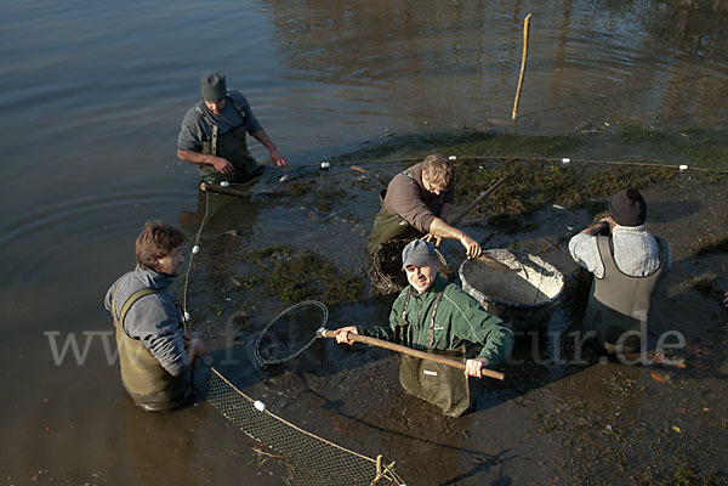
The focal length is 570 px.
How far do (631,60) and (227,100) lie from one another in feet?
34.6

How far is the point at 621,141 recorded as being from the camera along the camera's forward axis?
391 inches

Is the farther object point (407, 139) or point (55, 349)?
point (407, 139)

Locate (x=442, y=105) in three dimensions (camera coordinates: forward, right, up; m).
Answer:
(11.86, 1.62, 2.84)

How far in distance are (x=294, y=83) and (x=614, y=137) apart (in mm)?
6791

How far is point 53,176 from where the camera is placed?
9.14 metres

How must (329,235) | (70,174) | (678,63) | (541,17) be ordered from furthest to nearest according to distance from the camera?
(541,17)
(678,63)
(70,174)
(329,235)

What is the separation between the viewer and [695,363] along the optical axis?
5.42 m

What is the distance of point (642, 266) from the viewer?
482cm

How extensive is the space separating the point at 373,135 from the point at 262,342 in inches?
227

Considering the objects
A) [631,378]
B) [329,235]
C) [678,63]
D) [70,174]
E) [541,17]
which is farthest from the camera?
[541,17]

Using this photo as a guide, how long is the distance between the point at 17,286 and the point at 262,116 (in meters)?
5.96

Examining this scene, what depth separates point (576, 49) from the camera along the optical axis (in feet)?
47.8

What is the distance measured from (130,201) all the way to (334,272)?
3.72 metres

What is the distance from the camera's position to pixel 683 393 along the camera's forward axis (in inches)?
202

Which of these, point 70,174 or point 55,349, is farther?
point 70,174

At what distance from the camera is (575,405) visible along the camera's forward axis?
16.6 ft

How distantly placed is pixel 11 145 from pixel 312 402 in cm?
809

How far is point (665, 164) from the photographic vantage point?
886cm

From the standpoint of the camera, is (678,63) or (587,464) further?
(678,63)

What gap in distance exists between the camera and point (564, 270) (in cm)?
672

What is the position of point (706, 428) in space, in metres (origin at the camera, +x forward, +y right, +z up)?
(4.79, 2.85, -1.54)

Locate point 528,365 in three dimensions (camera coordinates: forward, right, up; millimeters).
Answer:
(5465, 1563, -1160)
